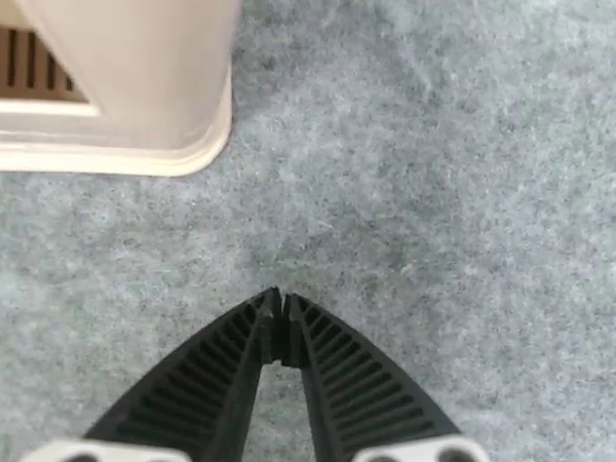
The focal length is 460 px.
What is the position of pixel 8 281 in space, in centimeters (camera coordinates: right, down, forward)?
(-8.4, 1.4, 13.1)

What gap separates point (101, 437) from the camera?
0.075m

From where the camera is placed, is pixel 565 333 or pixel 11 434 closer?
pixel 11 434

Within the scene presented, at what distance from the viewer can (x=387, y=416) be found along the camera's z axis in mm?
85

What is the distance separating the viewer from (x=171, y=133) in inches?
4.51

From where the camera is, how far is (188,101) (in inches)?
3.64

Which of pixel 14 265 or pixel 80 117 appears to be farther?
pixel 14 265

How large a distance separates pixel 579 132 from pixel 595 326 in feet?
0.231

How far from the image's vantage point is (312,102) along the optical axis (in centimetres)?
15.1

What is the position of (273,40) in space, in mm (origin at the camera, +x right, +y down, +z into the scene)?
(-11, -61, 150)

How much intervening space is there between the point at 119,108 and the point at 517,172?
13.4cm

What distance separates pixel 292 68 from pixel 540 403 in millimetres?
142

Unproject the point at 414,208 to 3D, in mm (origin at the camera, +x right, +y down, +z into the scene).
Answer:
(36, -7, 156)

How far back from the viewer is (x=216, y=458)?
0.078 metres

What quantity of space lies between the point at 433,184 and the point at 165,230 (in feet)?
0.291

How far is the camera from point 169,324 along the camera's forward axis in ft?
0.456

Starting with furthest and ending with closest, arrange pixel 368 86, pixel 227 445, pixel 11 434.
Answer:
pixel 368 86, pixel 11 434, pixel 227 445

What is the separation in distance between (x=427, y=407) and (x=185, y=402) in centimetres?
4.5

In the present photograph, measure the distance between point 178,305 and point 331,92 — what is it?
83mm

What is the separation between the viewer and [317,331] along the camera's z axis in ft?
0.376

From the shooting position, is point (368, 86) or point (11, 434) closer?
point (11, 434)

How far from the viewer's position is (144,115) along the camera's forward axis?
9.4cm

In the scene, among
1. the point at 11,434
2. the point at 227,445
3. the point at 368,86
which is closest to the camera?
the point at 227,445
